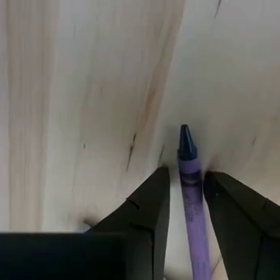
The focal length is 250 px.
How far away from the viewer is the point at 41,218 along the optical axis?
122mm

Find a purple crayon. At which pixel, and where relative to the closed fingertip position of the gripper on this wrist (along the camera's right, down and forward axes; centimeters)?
[191, 195], offset (-0.3, 0.4, -0.8)

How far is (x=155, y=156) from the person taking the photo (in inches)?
3.91

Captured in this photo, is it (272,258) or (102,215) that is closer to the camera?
(272,258)

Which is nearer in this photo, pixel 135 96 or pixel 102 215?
pixel 135 96

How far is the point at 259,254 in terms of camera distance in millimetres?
60

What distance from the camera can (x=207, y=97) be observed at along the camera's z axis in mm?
87

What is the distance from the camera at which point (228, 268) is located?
8.2 cm

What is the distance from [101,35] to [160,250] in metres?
0.071

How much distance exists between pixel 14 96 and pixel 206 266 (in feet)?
0.354

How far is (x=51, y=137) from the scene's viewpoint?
10.5 cm

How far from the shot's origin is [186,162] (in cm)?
9.4

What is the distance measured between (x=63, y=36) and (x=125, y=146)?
0.147 ft

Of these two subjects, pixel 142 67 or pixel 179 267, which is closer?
pixel 142 67

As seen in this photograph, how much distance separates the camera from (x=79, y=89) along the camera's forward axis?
0.096m

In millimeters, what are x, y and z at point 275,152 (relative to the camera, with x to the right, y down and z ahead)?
(51, 5, 89)

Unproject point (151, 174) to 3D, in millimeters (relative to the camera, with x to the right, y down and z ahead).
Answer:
(5, 14, 103)

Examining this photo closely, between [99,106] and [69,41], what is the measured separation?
0.080 ft
